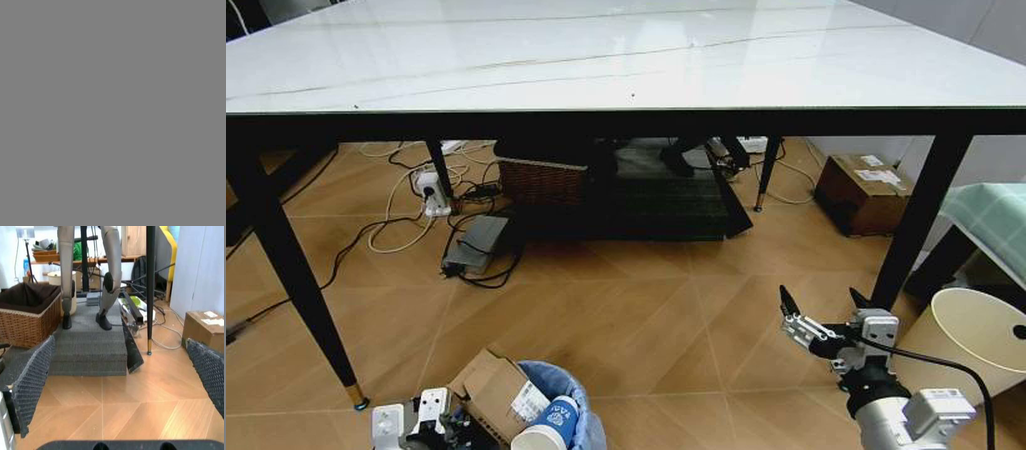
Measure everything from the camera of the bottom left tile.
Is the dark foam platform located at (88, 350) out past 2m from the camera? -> No.
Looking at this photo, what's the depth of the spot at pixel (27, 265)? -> Around 2.065m.
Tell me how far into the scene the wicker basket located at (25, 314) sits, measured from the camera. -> Its depth is about 0.812m.
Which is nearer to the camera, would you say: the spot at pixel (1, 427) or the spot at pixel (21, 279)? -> It looks like the spot at pixel (1, 427) is nearer.
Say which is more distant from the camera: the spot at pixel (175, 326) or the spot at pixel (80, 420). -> The spot at pixel (175, 326) is further away.
